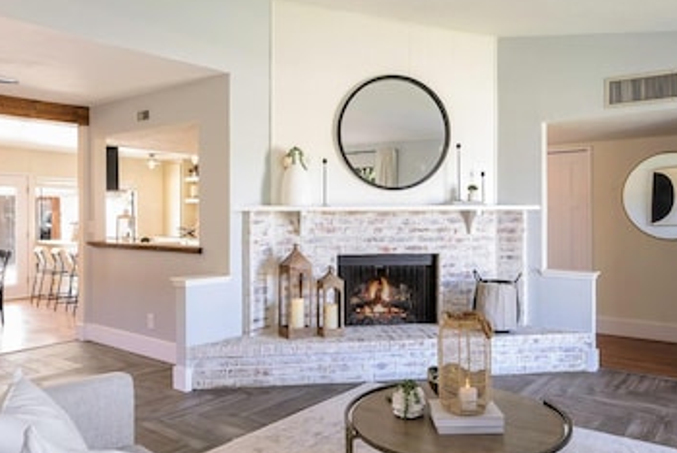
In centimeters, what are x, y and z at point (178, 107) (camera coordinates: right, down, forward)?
(-131, -99, 446)

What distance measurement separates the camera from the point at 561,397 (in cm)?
357

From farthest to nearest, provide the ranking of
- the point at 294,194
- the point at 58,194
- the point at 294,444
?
the point at 58,194 > the point at 294,194 > the point at 294,444

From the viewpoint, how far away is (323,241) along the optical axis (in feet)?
14.5

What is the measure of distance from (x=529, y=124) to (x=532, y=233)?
92 cm

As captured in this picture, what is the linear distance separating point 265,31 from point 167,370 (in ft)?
9.15

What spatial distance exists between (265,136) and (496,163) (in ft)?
6.48

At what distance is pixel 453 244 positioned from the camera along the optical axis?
4469 millimetres

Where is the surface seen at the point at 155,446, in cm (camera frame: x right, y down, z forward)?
(-98, 118, 296)

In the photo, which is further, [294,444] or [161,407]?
[161,407]

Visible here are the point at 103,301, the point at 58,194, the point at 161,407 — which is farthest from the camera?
the point at 58,194

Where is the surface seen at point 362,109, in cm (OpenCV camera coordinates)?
(21, -98, 442)

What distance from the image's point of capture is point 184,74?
13.3ft

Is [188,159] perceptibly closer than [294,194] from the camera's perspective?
No

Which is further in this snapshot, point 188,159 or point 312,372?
point 188,159

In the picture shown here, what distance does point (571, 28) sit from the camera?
4.12 m

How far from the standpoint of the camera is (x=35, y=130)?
266 inches

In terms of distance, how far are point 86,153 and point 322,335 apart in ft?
10.2

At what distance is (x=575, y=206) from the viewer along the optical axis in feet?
18.6

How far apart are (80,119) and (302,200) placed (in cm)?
262

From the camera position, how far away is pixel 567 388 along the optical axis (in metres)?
3.76

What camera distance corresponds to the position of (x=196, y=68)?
3.90 metres

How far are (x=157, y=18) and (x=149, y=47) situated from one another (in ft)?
0.68
